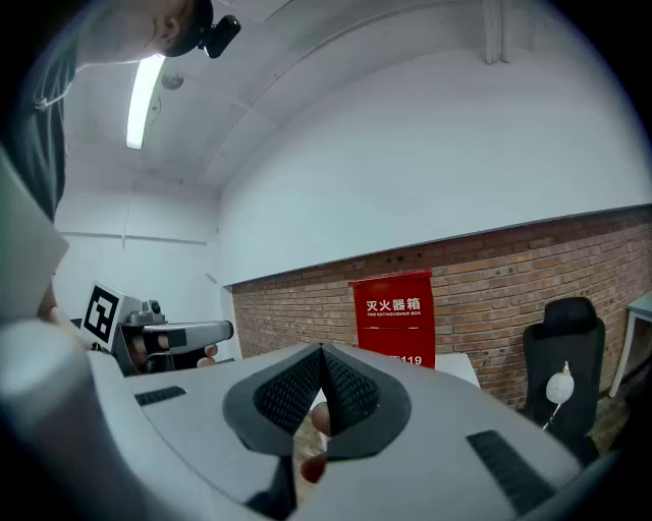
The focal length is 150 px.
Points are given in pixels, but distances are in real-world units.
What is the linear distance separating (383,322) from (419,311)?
0.151 metres

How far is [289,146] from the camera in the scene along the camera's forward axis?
1.398 metres

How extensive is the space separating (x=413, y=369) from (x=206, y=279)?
2.704 m

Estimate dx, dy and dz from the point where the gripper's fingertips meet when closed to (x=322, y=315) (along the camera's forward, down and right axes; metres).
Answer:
(1.133, 0.399, -0.025)

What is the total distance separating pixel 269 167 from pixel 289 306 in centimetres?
156.5

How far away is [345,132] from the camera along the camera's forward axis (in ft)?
3.397

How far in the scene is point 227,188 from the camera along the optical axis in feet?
7.252

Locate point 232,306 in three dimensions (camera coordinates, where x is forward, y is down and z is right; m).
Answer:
(2.137, 0.704, -1.456)

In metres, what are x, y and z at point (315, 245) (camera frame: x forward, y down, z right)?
(1.142, -0.119, -0.082)

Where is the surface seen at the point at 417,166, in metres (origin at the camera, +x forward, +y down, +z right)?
(0.761, -0.575, 0.546)

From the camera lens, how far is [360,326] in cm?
65.8

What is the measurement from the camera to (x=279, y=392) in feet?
0.206

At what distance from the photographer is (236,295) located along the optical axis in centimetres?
207.6

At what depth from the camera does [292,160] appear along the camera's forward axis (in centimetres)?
134.6

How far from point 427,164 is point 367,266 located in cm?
75.8

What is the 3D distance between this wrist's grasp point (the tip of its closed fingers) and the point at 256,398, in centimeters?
6.3

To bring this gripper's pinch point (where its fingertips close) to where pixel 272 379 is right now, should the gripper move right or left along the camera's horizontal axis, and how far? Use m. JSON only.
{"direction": "left", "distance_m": 0.019}

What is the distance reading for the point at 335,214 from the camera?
1059mm

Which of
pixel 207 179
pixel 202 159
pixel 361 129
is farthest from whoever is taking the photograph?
pixel 207 179

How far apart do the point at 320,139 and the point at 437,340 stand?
1.794 meters

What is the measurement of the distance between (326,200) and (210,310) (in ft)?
7.439

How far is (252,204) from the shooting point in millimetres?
1693

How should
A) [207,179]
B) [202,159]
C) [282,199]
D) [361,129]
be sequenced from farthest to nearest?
[207,179]
[202,159]
[282,199]
[361,129]

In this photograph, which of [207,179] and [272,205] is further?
[207,179]

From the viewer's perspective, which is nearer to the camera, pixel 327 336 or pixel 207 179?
pixel 327 336

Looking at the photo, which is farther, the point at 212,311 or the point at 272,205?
the point at 212,311

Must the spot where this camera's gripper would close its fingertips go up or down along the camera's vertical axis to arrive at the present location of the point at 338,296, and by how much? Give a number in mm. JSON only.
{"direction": "down", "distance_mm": 216}
